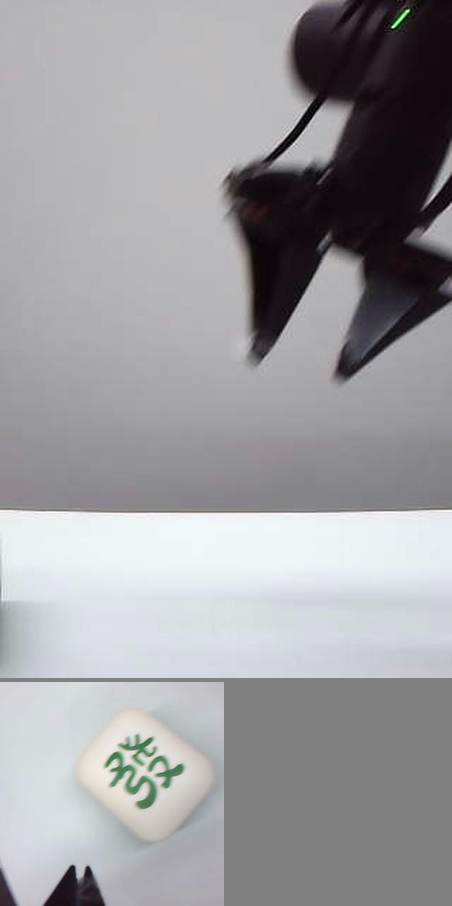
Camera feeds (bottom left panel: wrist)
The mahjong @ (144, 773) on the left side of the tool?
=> no
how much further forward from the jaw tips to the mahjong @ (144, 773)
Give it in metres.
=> Close to 0.140 m.
